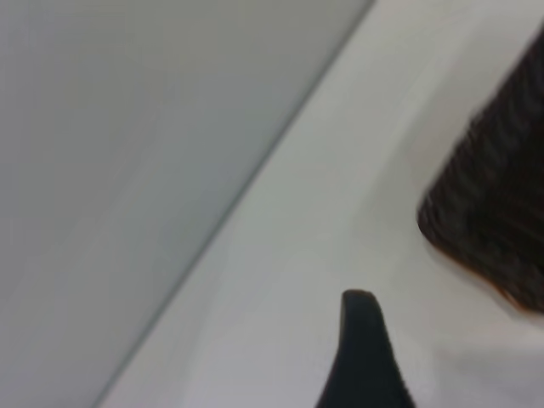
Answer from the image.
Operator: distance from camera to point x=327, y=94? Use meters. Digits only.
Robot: 0.722
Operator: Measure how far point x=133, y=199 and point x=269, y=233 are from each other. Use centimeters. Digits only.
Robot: 18.7
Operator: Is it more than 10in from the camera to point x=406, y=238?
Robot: yep
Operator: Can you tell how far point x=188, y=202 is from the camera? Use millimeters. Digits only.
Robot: 690
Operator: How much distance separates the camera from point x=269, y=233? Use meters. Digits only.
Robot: 0.711
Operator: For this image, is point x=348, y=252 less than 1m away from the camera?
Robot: yep
